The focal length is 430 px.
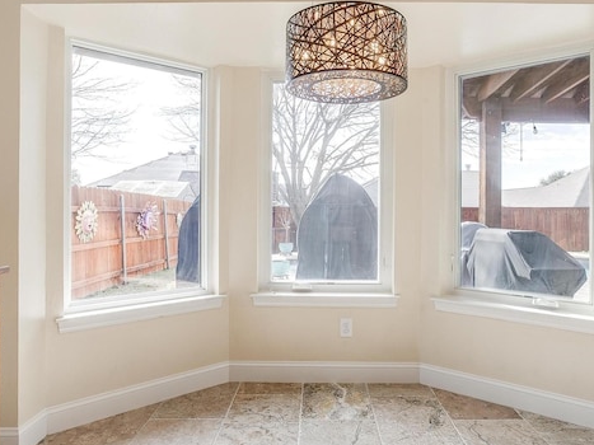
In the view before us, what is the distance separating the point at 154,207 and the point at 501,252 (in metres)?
2.26

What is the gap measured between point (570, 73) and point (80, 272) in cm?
313

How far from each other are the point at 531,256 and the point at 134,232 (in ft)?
8.18

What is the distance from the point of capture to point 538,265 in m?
2.53

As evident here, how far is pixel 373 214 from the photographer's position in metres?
2.97

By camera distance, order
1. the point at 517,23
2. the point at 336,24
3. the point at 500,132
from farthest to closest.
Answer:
the point at 500,132
the point at 517,23
the point at 336,24

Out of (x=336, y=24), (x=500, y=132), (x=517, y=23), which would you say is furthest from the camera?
(x=500, y=132)

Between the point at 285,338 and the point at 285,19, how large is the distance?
1991 mm

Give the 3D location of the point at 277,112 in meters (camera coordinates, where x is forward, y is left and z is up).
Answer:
(3.00, 0.13, 0.77)

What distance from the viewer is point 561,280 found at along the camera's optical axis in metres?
2.45

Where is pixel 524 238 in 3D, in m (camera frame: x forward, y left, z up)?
(2.57, -1.43, -0.10)

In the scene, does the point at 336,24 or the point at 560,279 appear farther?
the point at 560,279

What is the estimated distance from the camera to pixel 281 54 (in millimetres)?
2662

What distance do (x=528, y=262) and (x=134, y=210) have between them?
2.49 metres

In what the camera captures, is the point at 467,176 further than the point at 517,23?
Yes

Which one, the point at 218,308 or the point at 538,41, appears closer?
the point at 538,41

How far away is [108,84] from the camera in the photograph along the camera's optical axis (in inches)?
105

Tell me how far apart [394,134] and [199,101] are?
4.45ft

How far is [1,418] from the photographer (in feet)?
7.22

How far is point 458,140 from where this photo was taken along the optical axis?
2790 millimetres

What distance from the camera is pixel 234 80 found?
2.93m

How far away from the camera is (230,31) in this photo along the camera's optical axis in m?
2.40

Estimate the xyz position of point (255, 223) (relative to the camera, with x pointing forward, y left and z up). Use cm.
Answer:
(296, 28, 0)
